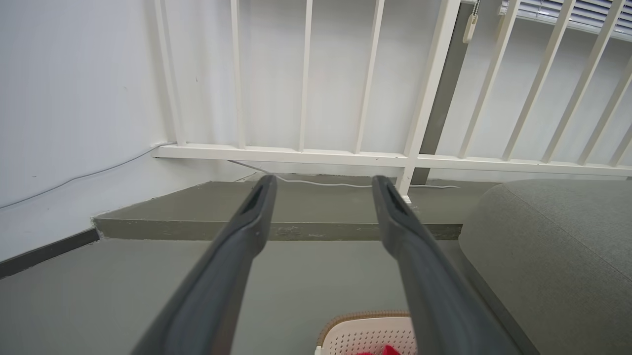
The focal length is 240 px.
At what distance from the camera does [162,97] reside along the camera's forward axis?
0.689 meters

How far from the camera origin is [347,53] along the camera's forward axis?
0.886 meters

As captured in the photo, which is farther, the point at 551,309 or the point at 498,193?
the point at 498,193

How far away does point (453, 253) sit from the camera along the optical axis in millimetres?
756

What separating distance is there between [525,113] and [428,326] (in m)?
1.027

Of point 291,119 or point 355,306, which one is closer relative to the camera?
point 355,306

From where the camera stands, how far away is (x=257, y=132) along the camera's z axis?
98.6 cm

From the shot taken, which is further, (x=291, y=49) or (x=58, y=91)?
(x=291, y=49)

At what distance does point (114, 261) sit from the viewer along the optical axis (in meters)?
0.640

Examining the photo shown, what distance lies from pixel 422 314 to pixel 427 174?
1108mm

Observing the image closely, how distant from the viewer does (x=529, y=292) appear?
0.447 metres

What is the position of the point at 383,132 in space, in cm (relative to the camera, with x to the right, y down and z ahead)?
(29.7, -16.0, 103.7)

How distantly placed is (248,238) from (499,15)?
1.101 m

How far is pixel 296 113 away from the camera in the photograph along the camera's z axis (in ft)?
3.161

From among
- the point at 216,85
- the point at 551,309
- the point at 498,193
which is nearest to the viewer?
the point at 551,309

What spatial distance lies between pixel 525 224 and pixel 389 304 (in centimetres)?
35.4

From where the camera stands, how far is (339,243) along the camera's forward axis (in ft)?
2.538

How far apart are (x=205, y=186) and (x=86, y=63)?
19.26 inches

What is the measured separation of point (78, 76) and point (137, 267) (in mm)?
496

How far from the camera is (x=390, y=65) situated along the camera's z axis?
3.008 feet

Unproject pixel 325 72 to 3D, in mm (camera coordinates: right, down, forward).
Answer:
(42, -368, 909)

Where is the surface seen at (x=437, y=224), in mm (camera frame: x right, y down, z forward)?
(407, 181, 792)

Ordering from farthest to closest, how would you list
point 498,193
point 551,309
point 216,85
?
point 216,85
point 498,193
point 551,309
